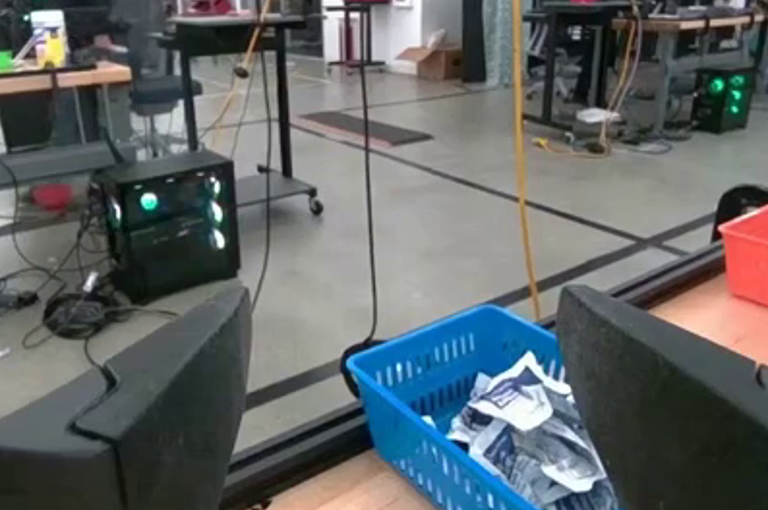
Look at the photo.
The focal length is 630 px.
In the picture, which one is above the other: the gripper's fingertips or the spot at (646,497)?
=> the gripper's fingertips
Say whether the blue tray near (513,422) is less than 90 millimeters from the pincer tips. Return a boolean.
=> false
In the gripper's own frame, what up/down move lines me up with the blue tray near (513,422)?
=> down: 146 millimeters
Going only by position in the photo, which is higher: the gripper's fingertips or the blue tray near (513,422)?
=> the gripper's fingertips
